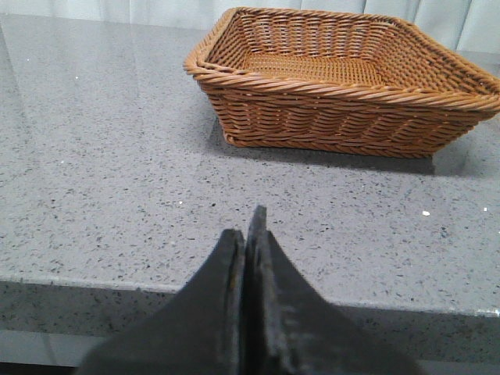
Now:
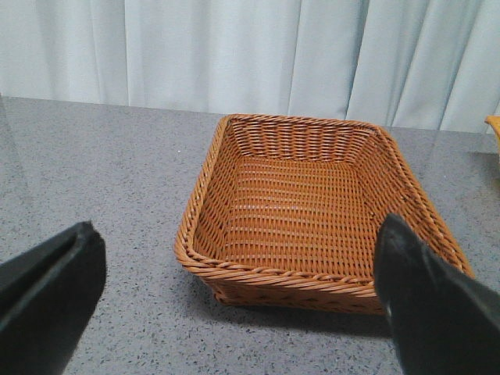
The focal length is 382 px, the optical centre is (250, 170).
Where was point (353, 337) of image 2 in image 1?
[379, 171]
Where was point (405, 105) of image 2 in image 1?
[421, 22]
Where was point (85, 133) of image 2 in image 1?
[85, 37]
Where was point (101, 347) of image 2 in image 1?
[103, 168]
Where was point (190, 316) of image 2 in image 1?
[201, 153]
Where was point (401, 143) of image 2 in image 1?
hidden
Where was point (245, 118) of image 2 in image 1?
[255, 10]
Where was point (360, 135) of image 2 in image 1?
[378, 29]
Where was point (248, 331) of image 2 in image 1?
[265, 164]
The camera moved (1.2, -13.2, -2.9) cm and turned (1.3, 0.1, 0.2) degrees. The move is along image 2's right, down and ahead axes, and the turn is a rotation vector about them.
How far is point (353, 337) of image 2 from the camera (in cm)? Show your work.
Match in image 1: (379, 171)
Lens distortion: small
With the camera's turn undone = (379, 171) rotated by (-1.3, -0.1, -0.2) degrees = (378, 179)
Disparity in y = 179 - 337 = -158 px
Pixels from centre = 179 - 170 = 9 px
Depth = (focal length * move down - pixels from centre * move ahead) / disparity = (382 * (-13.2) - 9 * (-2.9)) / (-158) = (-5042.4 - (-26.1)) / (-158) = -5016.3 / (-158) = 31.7 cm
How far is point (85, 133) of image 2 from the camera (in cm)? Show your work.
Match in image 1: (85, 37)
Lens distortion: small
With the camera's turn undone = (85, 37) rotated by (-1.3, -0.1, -0.2) degrees = (85, 47)
Disparity in y = 47 - 133 = -86 px
Pixels from centre = 47 - 170 = -123 px
Depth = (focal length * move down - pixels from centre * move ahead) / disparity = (382 * (-13.2) - (-123) * (-2.9)) / (-86) = (-5042.4 - 356.7) / (-86) = -5399.1 / (-86) = 62.8 cm
